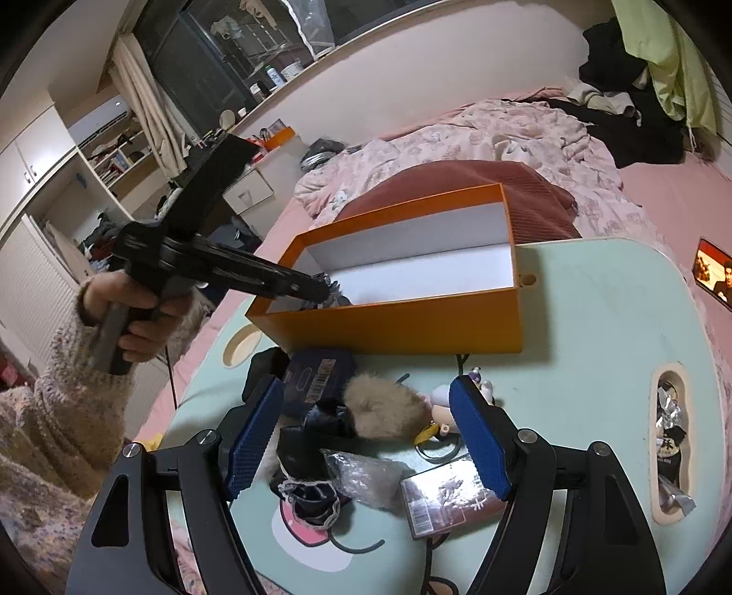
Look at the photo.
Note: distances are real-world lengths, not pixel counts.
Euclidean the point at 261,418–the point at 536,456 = 9 cm
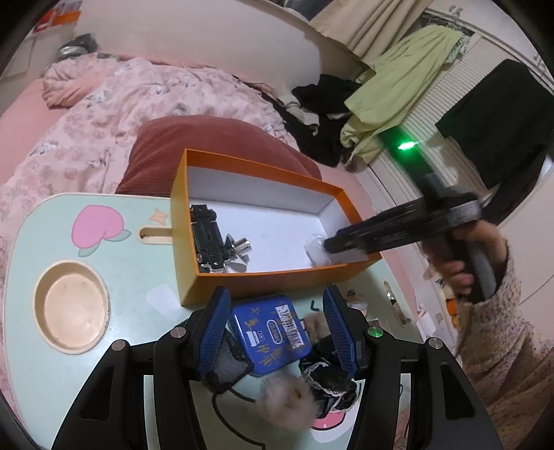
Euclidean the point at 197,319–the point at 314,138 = 115 cm
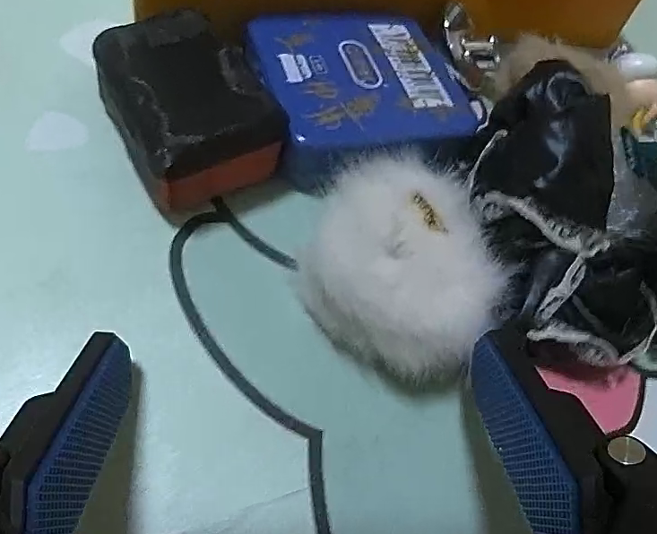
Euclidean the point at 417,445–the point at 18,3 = 22 cm
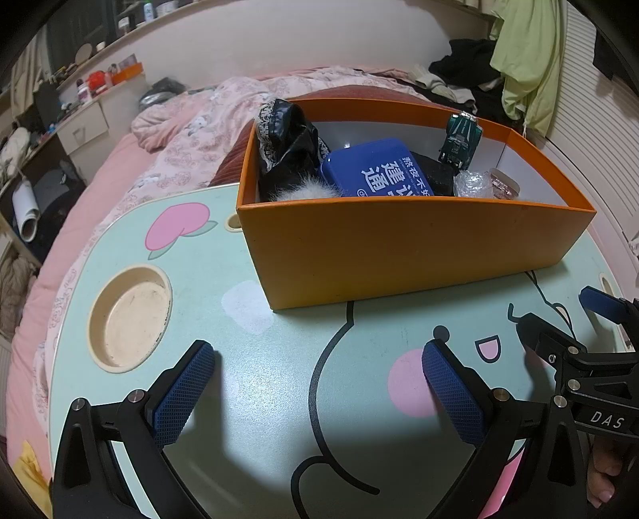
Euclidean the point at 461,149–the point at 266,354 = 19 cm
